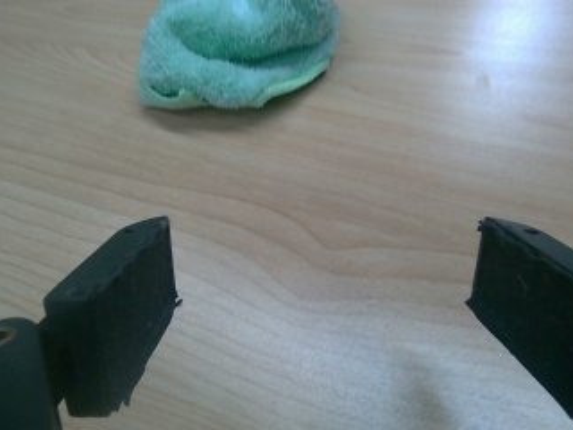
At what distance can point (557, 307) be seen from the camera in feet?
0.236

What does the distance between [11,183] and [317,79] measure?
18.1 cm

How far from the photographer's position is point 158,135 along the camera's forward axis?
0.220 m

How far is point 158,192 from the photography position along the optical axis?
193mm

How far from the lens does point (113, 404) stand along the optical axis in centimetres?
6.9

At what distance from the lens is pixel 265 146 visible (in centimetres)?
20.6

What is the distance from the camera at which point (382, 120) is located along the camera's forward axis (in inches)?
8.23

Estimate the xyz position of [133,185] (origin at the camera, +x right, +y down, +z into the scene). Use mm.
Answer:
(-78, -15, 197)

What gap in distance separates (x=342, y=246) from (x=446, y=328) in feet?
0.165

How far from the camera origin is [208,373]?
5.40 inches

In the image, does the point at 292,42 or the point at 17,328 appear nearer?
the point at 17,328

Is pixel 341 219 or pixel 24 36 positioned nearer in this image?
pixel 341 219

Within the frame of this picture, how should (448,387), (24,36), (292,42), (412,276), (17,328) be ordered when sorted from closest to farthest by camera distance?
(17,328) → (448,387) → (412,276) → (292,42) → (24,36)

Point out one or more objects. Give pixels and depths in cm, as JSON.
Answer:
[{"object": "cloth", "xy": [237, 47], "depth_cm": 21.3}]

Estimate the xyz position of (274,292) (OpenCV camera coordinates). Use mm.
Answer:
(-5, 31, 153)

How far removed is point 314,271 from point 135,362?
0.091 metres

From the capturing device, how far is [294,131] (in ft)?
0.690

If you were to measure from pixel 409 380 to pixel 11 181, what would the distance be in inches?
8.55
